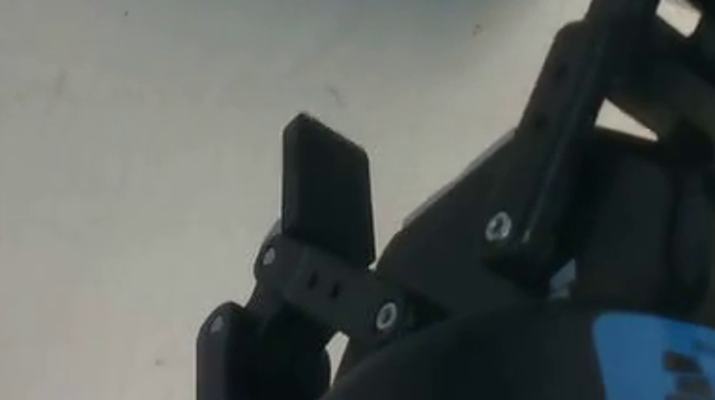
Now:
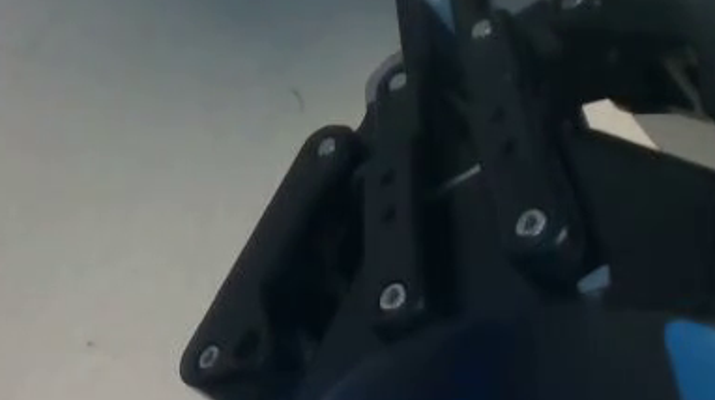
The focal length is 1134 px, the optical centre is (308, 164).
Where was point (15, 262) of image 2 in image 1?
[71, 297]
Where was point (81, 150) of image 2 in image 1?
[120, 181]
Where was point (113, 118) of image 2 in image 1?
[147, 146]
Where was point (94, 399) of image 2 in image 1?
out of view
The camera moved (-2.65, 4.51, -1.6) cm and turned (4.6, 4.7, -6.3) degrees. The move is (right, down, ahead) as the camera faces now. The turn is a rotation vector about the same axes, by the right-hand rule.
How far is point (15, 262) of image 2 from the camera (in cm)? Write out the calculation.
Same point in image 1: (71, 297)
Lens distortion: small
With the camera's turn undone = (71, 297) rotated by (-4.6, -4.7, 6.3) degrees = (-50, 361)
Shift in y = 361 - 262 = 99 px
Pixels from centre = 361 - 164 = 197 px
Depth = (focal length * move down - pixels from centre * move ahead) / shift = (1134 * 4.51 - 197 * (-1.6)) / 99 = (5114.34 - (-315.2)) / 99 = 5429.54 / 99 = 54.8 cm
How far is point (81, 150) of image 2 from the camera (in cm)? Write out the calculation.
Same point in image 1: (120, 181)
Lens distortion: small
With the camera's turn undone = (120, 181) rotated by (-4.6, -4.7, 6.3) degrees = (16, 247)
Shift in y = 247 - 150 = 97 px
Pixels from centre = 247 - 164 = 83 px
Depth = (focal length * move down - pixels from centre * move ahead) / shift = (1134 * 4.51 - 83 * (-1.6)) / 97 = (5114.34 - (-132.8)) / 97 = 5247.14 / 97 = 54.1 cm
